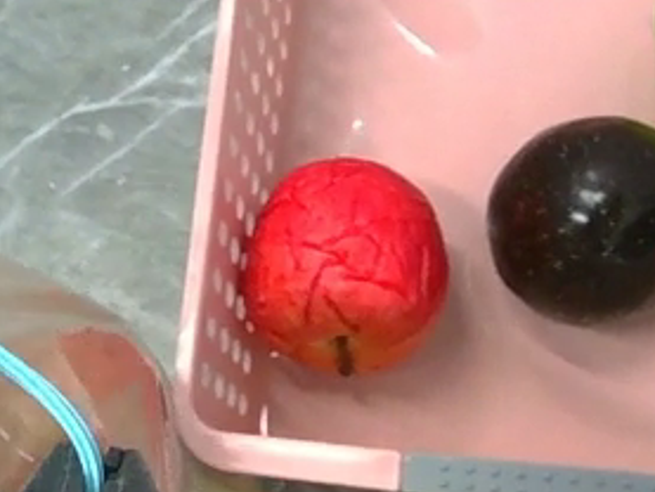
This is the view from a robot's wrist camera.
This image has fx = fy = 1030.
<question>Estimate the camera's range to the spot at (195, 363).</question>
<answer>Seen from the camera, the spot at (195, 363) lies at a depth of 0.297 meters.</answer>
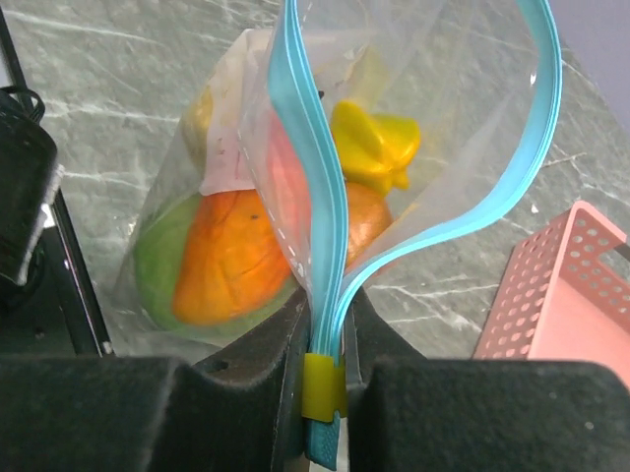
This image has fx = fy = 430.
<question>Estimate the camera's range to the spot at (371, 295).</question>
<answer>Seen from the camera, the spot at (371, 295) lies at a depth of 0.358 meters.</answer>
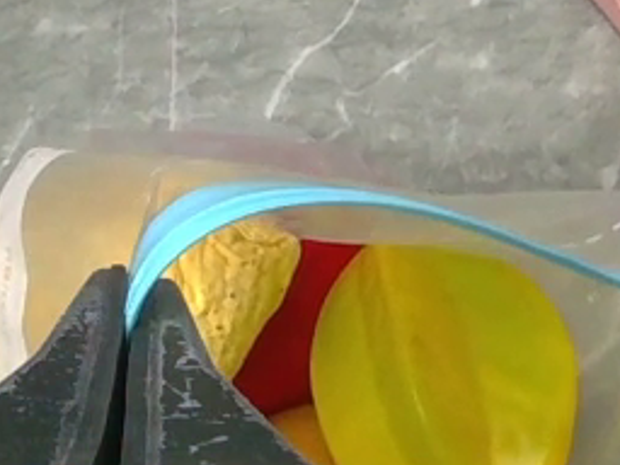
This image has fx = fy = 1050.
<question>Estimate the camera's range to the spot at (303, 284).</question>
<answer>Seen from the camera, the spot at (303, 284) lies at a depth of 0.280 meters.</answer>
